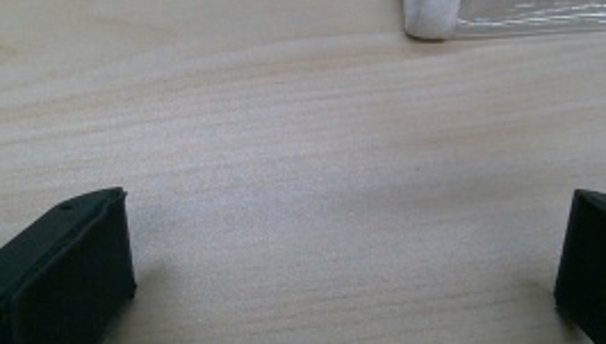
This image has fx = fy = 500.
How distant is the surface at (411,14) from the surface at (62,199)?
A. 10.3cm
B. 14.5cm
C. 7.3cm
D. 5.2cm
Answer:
A
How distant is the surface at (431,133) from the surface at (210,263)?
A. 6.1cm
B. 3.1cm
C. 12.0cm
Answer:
A
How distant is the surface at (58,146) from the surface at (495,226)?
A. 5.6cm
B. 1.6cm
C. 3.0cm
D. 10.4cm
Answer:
D
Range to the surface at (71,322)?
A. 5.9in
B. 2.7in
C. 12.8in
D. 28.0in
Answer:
B
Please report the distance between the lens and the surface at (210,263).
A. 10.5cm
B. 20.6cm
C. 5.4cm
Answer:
A
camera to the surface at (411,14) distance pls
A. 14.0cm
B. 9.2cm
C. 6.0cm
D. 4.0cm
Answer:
A
